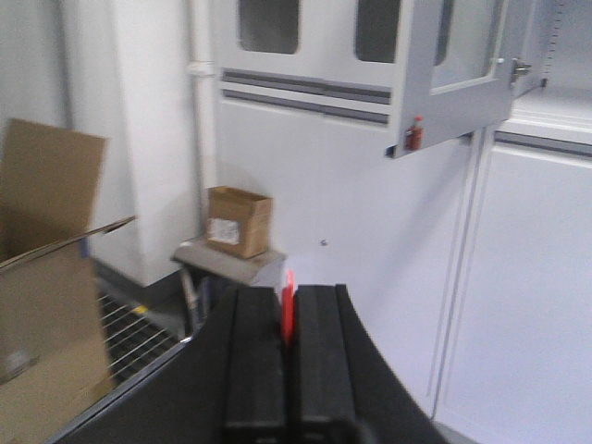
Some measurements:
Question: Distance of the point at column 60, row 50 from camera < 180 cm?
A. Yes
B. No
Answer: A. Yes

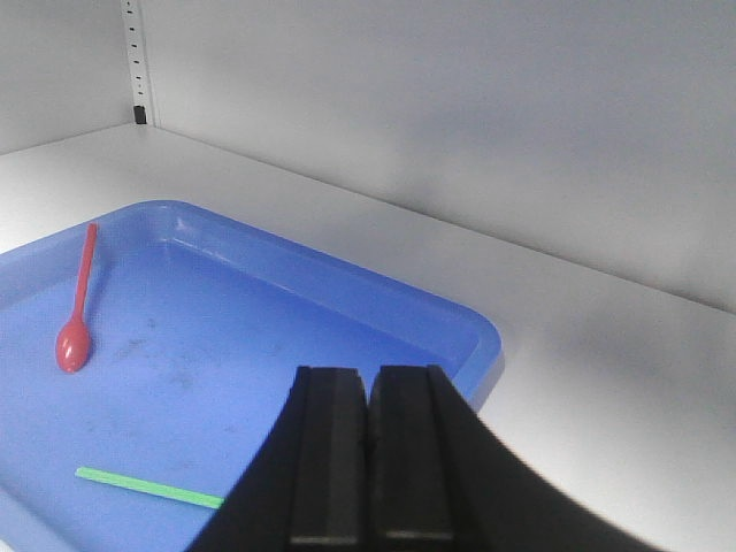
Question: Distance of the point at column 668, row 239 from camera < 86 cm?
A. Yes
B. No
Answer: A. Yes

